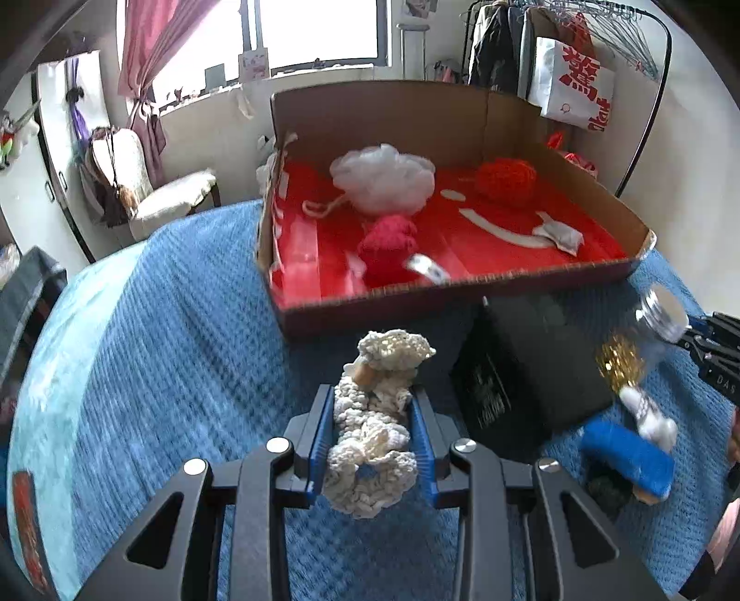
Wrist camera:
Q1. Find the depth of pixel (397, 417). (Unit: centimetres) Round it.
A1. 11 centimetres.

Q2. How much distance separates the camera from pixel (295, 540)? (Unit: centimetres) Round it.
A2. 10 centimetres.

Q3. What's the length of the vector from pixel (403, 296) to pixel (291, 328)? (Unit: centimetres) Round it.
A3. 7 centimetres.

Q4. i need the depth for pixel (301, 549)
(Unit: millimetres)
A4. 101 millimetres.

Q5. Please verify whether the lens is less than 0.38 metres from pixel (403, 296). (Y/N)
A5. Y.

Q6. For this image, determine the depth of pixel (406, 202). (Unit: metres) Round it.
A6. 0.25 metres.

